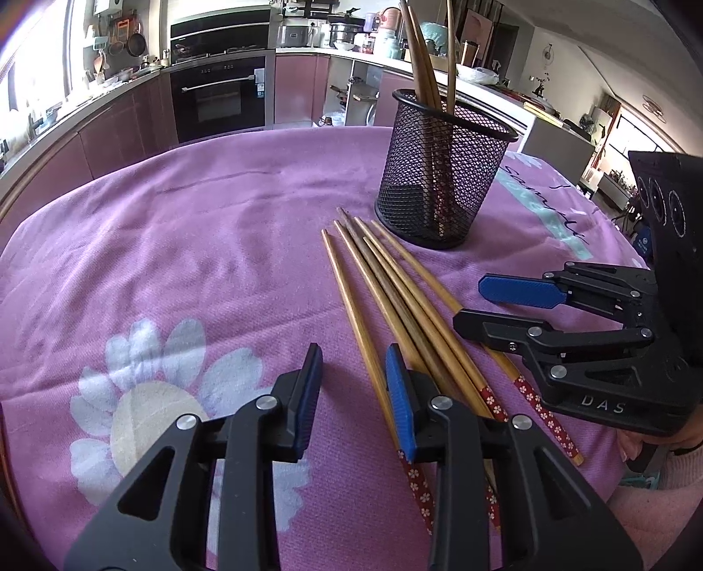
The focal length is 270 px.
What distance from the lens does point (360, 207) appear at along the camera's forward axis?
204mm

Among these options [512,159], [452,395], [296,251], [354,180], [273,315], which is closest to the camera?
[452,395]

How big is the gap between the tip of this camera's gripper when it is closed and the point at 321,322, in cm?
2.3

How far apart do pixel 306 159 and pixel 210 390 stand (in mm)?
220

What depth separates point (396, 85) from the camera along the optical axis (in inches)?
36.88

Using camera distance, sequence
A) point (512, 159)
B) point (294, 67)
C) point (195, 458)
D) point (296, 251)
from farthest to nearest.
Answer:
point (294, 67)
point (512, 159)
point (296, 251)
point (195, 458)

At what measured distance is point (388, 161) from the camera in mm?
174

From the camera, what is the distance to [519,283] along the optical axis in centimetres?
14.2

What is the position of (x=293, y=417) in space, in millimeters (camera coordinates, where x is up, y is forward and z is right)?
(-40, 73, -18)

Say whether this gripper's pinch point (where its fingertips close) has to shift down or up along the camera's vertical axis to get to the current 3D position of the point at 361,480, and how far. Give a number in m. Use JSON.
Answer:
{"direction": "down", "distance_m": 0.046}

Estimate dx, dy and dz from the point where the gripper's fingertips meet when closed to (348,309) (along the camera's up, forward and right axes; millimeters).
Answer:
(21, 13, -2)

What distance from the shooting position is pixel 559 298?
126 millimetres

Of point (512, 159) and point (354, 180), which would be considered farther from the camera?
point (512, 159)

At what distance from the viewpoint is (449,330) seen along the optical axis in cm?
13.9

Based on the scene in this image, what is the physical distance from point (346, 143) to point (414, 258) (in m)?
0.172

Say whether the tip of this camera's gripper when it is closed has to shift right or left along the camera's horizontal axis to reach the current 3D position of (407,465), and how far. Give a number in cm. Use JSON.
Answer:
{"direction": "right", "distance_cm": 2.4}

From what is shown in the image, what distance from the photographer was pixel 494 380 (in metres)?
0.126

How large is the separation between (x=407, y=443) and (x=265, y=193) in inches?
7.81

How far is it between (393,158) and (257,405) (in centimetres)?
16.0

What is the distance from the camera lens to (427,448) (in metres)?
0.061

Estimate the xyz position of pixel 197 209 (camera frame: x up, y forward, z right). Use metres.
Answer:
(0.058, 0.181, -0.122)

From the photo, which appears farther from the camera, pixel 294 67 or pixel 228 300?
pixel 294 67

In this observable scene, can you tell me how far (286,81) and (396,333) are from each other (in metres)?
2.238

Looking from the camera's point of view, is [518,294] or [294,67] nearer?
[518,294]

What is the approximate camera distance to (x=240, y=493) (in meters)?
0.042

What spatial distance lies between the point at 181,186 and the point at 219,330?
0.515ft

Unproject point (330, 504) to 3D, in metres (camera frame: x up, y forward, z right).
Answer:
(-0.089, 0.082, -0.009)
